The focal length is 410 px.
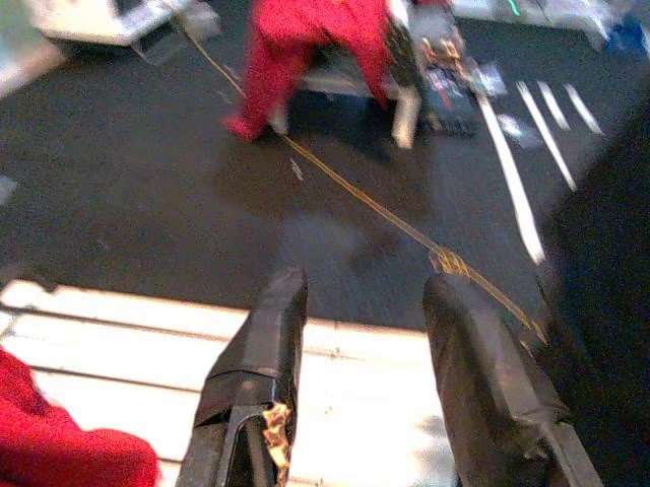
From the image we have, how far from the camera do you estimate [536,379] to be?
6.6cm

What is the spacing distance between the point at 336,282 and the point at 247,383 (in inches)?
35.22

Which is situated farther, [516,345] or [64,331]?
[64,331]

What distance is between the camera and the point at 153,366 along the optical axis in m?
0.804

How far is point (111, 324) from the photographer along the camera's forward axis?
862mm

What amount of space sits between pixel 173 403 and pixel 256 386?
79.5 cm

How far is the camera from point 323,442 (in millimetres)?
716

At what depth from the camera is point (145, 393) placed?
770 millimetres

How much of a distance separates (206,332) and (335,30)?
789mm

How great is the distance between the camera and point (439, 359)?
8.3 cm

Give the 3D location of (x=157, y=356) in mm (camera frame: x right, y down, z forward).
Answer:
(-329, 230, 819)

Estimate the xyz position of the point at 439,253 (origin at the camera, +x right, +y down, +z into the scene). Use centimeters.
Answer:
(29.0, 3.1, 103.3)

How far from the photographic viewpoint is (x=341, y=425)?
0.736m

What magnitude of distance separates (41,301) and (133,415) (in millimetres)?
364

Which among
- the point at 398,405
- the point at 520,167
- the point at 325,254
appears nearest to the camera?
the point at 398,405

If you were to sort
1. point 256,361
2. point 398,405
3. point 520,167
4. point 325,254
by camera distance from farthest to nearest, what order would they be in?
point 520,167 → point 325,254 → point 398,405 → point 256,361

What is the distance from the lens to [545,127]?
60.45 inches

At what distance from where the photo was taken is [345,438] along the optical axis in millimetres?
721

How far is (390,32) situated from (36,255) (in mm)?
989

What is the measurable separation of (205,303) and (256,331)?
872mm

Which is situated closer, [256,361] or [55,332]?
[256,361]

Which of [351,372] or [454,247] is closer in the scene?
[351,372]

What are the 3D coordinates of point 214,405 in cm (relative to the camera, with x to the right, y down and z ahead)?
(-1.7, 2.6, 6.4)
